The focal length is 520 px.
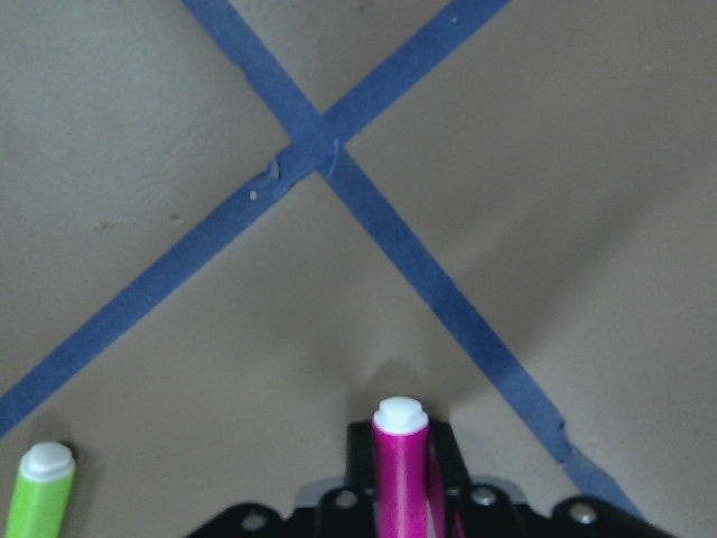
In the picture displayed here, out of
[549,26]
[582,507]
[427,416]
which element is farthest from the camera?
[427,416]

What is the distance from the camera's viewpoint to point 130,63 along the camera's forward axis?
14.7cm

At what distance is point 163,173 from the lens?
0.496ft

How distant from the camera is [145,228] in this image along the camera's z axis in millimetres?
154

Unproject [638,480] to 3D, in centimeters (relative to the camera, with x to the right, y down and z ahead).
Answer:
(8.1, 6.2, 15.2)

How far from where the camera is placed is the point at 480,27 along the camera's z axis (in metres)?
0.136

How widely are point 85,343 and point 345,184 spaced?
0.313 feet

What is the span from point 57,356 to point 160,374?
34 millimetres

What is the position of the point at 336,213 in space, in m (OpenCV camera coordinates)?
(-0.007, -0.016, 0.148)

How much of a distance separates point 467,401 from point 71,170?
13.5cm

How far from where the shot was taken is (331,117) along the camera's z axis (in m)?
0.144

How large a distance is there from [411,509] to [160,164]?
12.1 centimetres

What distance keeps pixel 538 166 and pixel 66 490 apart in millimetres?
172

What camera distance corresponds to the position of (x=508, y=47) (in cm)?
13.6

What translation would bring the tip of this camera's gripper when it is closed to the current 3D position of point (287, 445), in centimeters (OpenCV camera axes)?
(-3.4, -0.3, 0.1)

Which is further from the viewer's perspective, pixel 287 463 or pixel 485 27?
pixel 287 463

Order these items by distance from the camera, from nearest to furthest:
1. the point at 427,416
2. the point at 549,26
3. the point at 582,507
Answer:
the point at 582,507
the point at 549,26
the point at 427,416

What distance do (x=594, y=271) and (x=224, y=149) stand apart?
109 millimetres

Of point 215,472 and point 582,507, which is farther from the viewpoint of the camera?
point 215,472

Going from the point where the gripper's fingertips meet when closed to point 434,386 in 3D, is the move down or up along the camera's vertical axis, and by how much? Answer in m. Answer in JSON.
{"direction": "up", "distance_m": 0.023}

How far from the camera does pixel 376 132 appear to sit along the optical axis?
14.3cm

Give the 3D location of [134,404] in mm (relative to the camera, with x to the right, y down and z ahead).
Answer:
(-71, 43, 164)

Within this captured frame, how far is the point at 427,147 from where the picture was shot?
14.3cm

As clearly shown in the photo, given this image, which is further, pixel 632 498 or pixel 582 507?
pixel 632 498

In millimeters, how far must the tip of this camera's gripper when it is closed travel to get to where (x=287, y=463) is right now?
35

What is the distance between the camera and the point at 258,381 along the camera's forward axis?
0.159m

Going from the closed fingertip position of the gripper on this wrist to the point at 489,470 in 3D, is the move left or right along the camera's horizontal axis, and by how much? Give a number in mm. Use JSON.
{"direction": "right", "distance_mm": 27}
